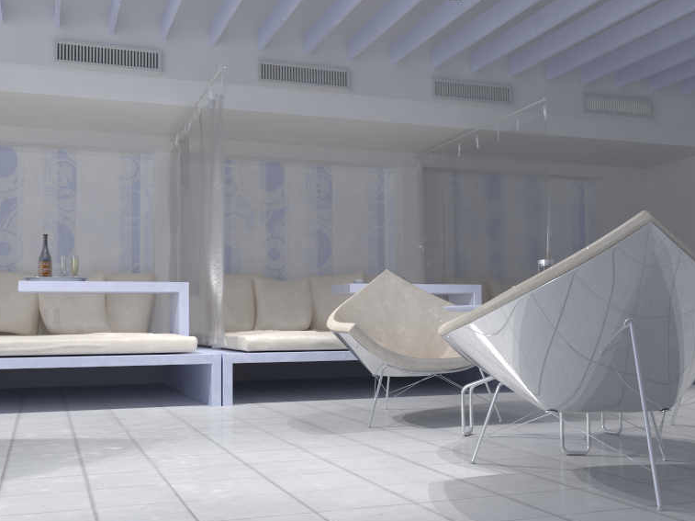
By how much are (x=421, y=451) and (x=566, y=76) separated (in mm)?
4752

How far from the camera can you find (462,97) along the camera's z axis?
255 inches

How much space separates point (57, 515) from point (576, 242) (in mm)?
6964

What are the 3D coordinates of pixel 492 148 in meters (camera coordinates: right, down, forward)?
(1.10, -0.85, 6.20)

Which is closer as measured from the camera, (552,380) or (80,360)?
(552,380)

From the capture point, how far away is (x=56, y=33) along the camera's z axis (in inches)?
214

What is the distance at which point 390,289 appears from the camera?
14.3 ft

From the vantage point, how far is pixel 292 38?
238 inches

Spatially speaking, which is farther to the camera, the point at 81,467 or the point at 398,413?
the point at 398,413

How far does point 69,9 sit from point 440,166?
3.18 meters

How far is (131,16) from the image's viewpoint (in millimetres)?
5631

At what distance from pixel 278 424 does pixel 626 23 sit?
13.1 ft

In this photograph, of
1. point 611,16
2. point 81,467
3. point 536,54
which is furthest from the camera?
point 536,54

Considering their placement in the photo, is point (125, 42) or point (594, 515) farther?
point (125, 42)

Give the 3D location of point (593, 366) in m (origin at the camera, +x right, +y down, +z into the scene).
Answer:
(0.69, 0.30, 2.28)

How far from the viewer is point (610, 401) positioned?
2.34m

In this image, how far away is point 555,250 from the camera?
8132 mm

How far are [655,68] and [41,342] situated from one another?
16.7 feet

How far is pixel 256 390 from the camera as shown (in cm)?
574

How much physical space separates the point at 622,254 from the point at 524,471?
0.82 m

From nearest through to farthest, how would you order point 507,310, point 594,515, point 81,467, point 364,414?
1. point 594,515
2. point 507,310
3. point 81,467
4. point 364,414

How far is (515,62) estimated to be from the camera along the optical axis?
6597mm

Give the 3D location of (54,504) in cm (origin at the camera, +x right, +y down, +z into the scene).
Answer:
(-77, 65, 212)
